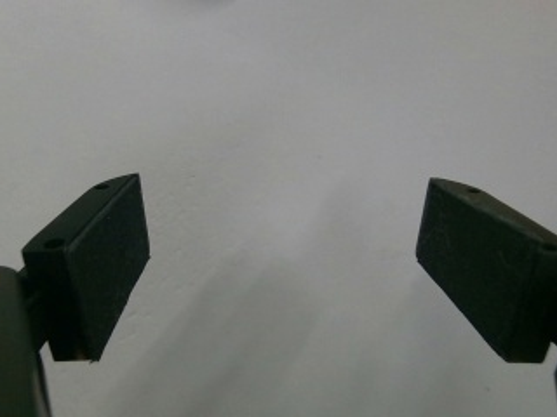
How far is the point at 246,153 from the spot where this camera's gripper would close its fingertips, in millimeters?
62

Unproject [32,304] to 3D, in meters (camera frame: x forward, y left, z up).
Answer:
(0.065, 0.044, -0.017)

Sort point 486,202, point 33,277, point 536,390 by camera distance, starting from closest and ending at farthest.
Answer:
point 33,277 < point 486,202 < point 536,390

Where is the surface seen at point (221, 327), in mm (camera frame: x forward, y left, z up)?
(132, 20, -42)

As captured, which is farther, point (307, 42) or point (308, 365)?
point (307, 42)

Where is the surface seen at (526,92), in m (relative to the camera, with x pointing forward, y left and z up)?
(0.181, -0.115, 0.054)

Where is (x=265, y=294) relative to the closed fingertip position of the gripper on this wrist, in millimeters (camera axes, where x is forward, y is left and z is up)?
(30, 4, -36)

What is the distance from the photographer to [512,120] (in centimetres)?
17.4

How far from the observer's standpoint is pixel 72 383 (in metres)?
0.124

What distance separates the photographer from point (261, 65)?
0.622ft

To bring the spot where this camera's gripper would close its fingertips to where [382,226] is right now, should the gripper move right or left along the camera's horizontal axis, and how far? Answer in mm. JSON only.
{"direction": "right", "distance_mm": 41}

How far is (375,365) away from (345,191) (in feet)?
0.218

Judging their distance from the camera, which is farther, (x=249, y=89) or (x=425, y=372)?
(x=249, y=89)

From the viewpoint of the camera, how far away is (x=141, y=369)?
0.414 feet

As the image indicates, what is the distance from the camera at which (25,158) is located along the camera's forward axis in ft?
0.542

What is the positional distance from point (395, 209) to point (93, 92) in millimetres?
153

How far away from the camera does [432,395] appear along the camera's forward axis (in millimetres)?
124

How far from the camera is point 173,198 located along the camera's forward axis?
0.155 metres

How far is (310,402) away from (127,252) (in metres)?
0.077

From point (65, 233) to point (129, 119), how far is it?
0.119m

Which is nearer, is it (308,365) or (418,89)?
(308,365)

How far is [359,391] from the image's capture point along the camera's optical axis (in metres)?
0.124

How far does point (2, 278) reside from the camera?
6.5cm

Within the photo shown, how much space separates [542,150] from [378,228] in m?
0.082

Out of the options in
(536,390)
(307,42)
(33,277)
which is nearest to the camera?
(33,277)

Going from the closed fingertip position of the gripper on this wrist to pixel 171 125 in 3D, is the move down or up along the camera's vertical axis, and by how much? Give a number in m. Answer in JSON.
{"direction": "up", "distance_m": 0.034}

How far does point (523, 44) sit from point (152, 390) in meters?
0.230
